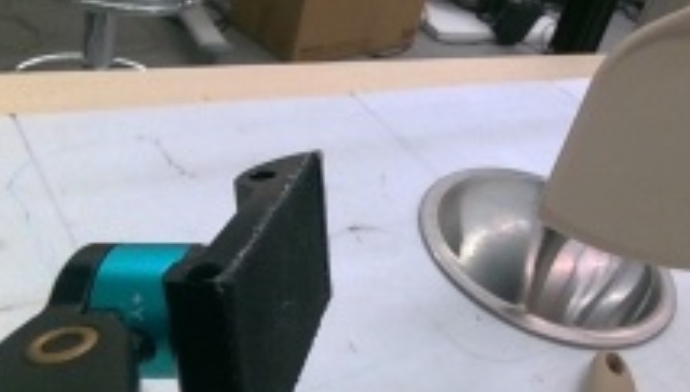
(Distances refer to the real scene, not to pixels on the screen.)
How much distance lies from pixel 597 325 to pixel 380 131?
18.8cm

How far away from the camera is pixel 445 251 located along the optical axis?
0.355m

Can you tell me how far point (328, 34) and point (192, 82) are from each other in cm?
151.9

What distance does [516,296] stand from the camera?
1.102ft

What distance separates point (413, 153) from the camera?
437mm

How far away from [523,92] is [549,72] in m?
0.092

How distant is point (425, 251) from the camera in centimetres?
35.8

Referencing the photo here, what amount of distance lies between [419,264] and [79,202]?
6.19 inches

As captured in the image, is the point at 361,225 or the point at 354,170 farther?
the point at 354,170

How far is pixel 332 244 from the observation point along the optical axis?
34.8 cm

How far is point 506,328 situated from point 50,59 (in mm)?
1301

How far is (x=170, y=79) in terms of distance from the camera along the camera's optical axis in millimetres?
467

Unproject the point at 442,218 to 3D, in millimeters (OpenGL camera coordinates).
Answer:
(53, -12, -377)

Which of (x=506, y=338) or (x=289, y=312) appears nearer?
(x=289, y=312)

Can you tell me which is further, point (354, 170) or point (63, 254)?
point (354, 170)

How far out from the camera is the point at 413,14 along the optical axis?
212.2cm

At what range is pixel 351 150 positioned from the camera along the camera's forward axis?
42.3cm

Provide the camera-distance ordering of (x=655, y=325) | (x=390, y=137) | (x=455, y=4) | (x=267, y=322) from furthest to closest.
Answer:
(x=455, y=4)
(x=390, y=137)
(x=655, y=325)
(x=267, y=322)

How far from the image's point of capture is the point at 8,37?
1.718 meters

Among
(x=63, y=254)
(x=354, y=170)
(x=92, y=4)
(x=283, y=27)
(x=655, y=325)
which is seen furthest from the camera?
(x=283, y=27)

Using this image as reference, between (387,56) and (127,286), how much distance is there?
2.122 metres

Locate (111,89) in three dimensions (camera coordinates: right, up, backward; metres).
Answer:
(-0.132, 0.063, -0.433)

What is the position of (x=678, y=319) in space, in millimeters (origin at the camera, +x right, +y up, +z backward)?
(178, -66, -354)
